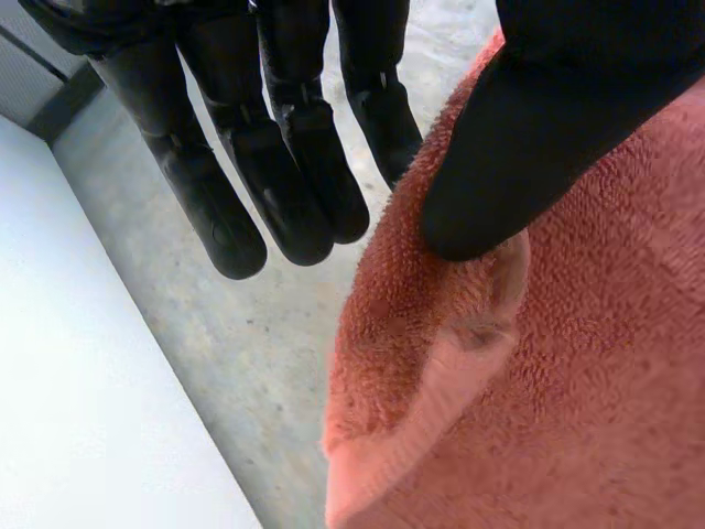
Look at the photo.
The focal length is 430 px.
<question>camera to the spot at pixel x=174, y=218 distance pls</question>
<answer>826 millimetres</answer>
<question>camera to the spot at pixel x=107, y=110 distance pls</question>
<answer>1092 millimetres</answer>
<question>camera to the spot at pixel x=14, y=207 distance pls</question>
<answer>716 millimetres</answer>
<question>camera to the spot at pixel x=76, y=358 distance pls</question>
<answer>542 millimetres</answer>
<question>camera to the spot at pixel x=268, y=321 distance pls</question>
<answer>652 millimetres</answer>
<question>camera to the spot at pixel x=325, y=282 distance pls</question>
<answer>635 millimetres</answer>
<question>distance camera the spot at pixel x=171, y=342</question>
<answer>715 millimetres</answer>
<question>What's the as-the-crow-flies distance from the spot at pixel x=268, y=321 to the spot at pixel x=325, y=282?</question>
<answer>107 millimetres</answer>
